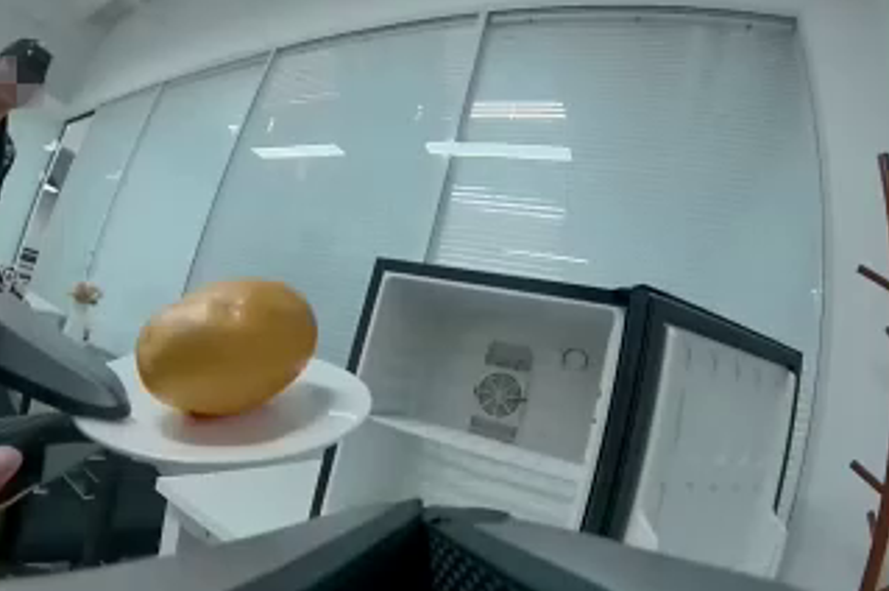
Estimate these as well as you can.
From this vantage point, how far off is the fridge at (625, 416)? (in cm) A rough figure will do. 45cm
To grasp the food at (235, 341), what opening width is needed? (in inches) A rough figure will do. 3in
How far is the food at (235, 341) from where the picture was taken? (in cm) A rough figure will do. 17cm
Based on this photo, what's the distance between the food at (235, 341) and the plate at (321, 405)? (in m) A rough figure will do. 0.06m
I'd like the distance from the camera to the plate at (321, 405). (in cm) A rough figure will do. 20cm
